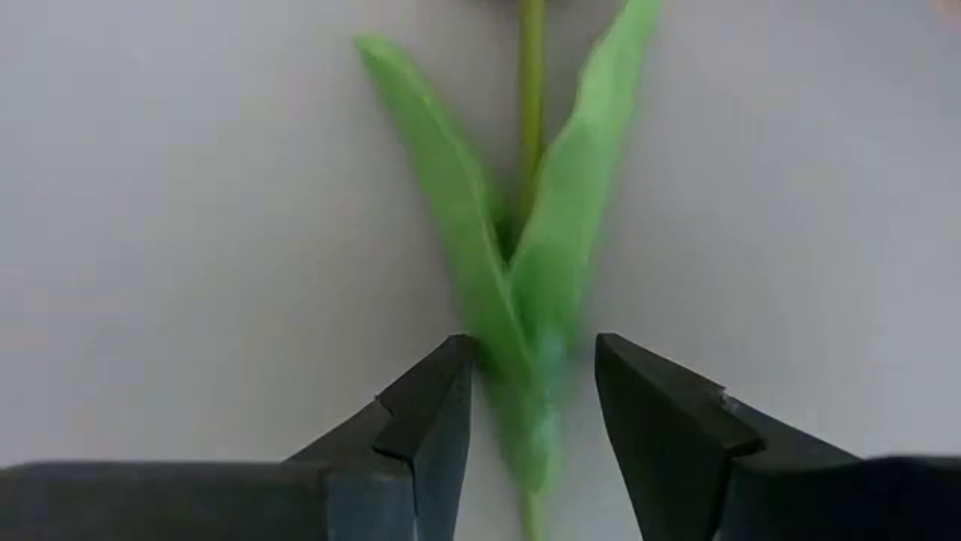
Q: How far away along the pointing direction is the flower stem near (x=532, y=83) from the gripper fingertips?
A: 0.7 centimeters
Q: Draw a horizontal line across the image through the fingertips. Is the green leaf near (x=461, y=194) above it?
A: yes
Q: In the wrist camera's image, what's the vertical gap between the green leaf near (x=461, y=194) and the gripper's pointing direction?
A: 3.7 centimeters up
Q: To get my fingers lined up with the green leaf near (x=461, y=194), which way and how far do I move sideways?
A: 1.5 centimeters left
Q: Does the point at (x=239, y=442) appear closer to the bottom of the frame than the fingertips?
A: yes
